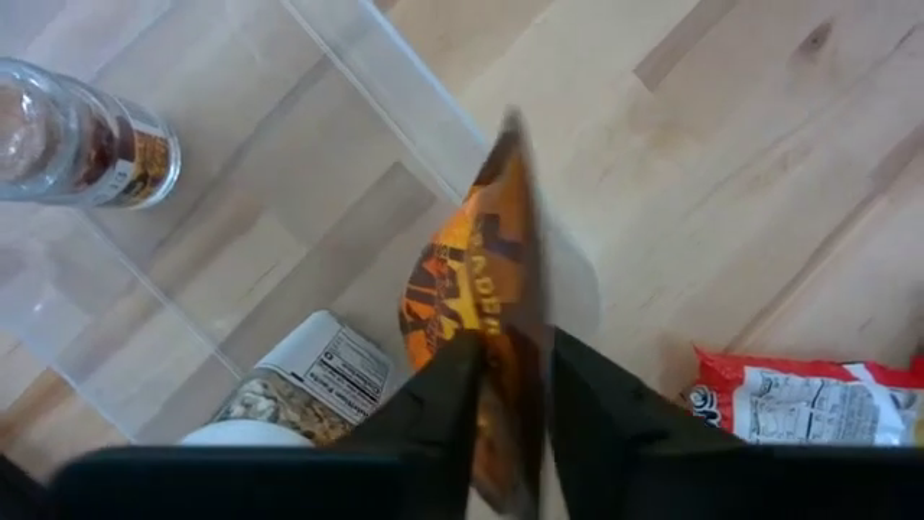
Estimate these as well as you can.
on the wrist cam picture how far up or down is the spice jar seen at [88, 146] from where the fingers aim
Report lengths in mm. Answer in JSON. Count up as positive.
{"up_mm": 41}
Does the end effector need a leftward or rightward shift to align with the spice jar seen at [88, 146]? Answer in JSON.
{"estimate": "left"}
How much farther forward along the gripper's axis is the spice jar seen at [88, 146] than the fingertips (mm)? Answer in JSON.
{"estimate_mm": 44}
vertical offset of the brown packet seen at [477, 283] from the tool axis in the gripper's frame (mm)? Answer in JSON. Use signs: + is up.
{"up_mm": 17}
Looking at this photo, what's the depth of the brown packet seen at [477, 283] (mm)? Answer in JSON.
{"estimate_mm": 101}
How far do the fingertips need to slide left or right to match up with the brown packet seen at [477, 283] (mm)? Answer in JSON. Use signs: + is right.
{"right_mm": -8}
